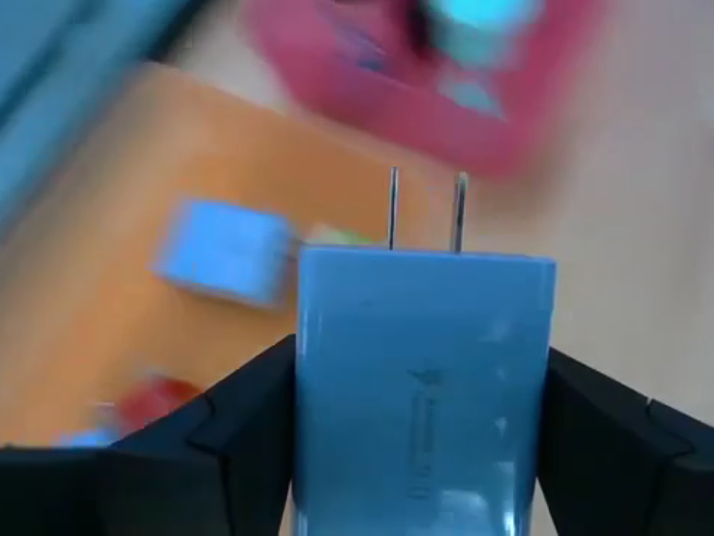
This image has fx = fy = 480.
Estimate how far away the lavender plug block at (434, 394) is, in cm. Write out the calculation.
Actual span ≈ 4.2 cm
Opposite edges: (298, 390), (540, 398)
Apparent span = √((540 - 298)² + (398 - 390)²) = 242 px
Depth = focal length × actual span / apparent span = 480 × 4.2 / 242 = 8.3 cm
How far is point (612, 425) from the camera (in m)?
0.067
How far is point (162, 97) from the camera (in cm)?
34.2
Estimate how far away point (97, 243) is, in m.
0.305
